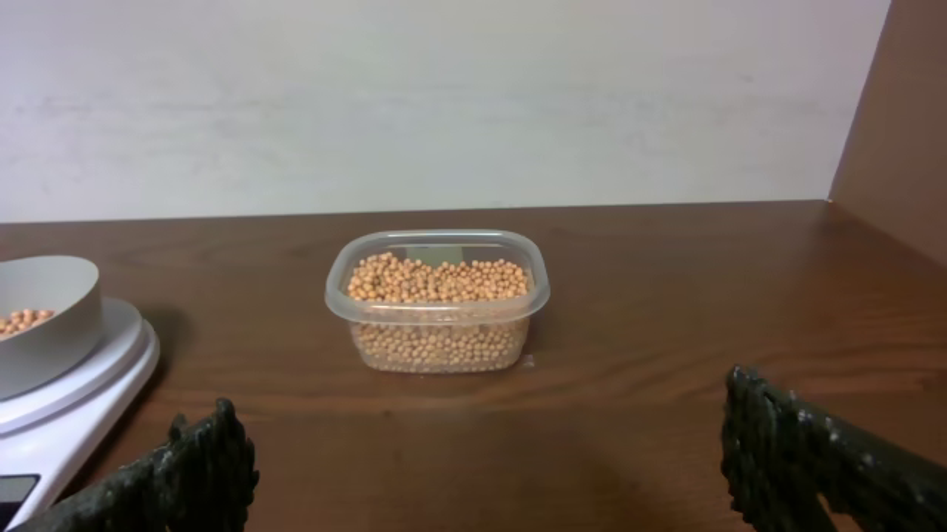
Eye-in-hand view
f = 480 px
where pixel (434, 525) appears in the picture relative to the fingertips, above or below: below
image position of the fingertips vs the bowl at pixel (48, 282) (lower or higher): lower
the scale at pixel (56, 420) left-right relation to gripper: left
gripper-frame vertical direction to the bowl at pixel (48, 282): down
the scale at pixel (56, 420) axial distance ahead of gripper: 15.8 cm
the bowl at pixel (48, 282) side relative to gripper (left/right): left
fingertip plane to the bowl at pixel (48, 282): 24.9 cm
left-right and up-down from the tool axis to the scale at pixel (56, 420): left 26.1 cm and down 14.4 cm
